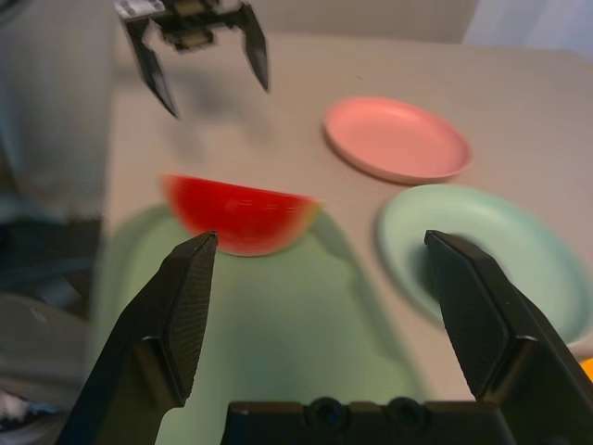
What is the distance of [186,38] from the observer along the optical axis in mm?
315

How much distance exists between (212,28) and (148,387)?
313 mm

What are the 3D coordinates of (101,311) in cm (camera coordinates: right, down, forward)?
(-13.4, 6.3, 25.5)

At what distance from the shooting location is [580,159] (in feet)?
1.58

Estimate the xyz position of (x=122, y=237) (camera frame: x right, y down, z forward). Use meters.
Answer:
(-0.140, 0.013, 0.302)

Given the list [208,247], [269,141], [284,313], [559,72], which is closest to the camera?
[208,247]

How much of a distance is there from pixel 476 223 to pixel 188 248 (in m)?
0.33

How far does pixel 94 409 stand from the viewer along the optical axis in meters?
0.06

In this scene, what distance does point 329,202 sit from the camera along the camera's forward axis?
1.203 ft

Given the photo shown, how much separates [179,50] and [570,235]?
0.43 metres

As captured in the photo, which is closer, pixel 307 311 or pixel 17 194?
pixel 307 311

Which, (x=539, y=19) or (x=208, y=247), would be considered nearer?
(x=208, y=247)

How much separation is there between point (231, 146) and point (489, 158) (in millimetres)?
323

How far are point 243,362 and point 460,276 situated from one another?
182 mm

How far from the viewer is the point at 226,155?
0.40 m

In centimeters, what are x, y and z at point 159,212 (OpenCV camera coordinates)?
(-11.8, -0.8, 32.6)

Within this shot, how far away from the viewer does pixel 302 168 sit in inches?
15.80

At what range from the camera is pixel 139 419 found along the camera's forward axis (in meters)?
0.08

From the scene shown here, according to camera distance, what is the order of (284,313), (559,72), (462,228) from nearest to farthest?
(284,313) < (462,228) < (559,72)

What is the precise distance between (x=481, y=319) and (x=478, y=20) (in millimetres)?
958

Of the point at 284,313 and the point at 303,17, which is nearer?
the point at 284,313

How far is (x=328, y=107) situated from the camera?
19.83 inches

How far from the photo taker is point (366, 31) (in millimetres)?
791
